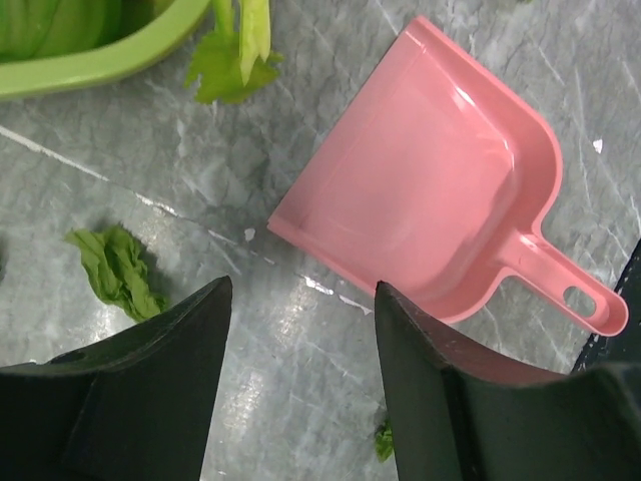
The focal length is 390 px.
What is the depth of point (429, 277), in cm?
24.6
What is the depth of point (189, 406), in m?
0.102
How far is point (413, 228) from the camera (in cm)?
24.0
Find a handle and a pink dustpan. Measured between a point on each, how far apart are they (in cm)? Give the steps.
Handle: at (533, 260), depth ≈ 23.2 cm
Pink dustpan: at (426, 194), depth ≈ 24.0 cm
Offset across the image ≈ 7.4 cm
Depth offset = 24.0 − 23.2 = 0.8 cm
Distance = √(offset across the image² + depth offset²) = √(7.4² + 0.8²) = 7.4 cm
